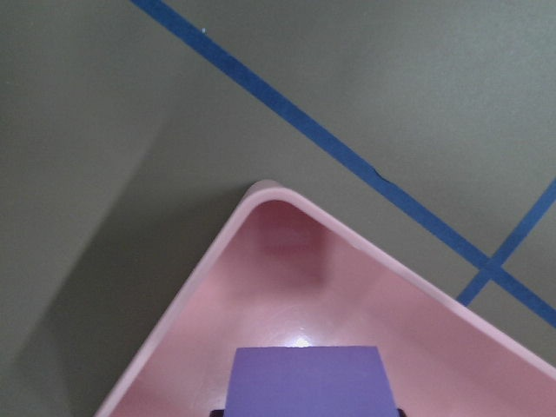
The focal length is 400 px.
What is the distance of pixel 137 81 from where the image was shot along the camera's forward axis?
0.726 ft

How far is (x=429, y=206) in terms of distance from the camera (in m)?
0.25

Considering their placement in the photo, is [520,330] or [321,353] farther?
[520,330]

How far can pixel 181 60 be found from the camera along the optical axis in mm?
220

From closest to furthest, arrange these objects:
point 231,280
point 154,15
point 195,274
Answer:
point 195,274 < point 154,15 < point 231,280

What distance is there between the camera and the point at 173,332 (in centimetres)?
25.6

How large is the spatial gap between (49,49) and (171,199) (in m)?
0.10

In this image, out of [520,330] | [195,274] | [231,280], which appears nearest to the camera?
[195,274]

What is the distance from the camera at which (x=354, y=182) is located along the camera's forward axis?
24.2 centimetres

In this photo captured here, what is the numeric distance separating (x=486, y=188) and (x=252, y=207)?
173mm

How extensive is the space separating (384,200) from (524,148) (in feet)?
0.30

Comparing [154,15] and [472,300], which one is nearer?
[154,15]

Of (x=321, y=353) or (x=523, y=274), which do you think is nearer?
(x=321, y=353)

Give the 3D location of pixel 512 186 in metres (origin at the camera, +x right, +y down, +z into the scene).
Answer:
(0.145, -0.015, 0.250)

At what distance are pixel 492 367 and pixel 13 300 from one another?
31.4cm

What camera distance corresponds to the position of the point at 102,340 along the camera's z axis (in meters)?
0.25

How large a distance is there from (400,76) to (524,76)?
0.07 m

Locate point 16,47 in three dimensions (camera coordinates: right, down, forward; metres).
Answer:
(-0.139, -0.087, 0.213)

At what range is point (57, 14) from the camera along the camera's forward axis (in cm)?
21.1

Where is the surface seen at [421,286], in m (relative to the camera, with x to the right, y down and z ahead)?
(0.054, 0.029, 0.153)

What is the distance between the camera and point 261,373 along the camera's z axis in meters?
0.16

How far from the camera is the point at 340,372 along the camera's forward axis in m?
0.16

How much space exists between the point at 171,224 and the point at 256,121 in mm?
79
